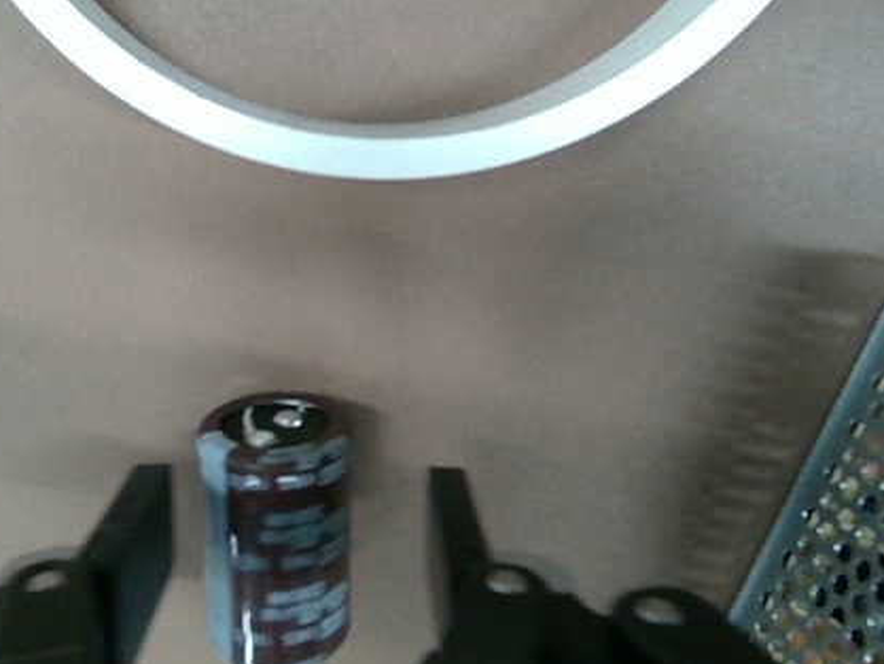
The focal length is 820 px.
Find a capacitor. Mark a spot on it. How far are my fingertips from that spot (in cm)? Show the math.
Where the fingertips would meet: at (296, 538), depth ≈ 16.4 cm
Capacitor: at (272, 450), depth ≈ 15.2 cm
Ahead = object depth − fingertip depth = 15.2 − 16.4 = -1.2 cm
Right of the fingertips ≈ -0.4 cm
Down from the fingertips ≈ -2.1 cm
Distance = √(ahead² + right² + down²) = √((-1.2)² + (-0.4)² + (-2.1)²) = 2.5 cm
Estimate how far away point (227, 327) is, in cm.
17.0
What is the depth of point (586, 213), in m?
0.164
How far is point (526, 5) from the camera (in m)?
0.156
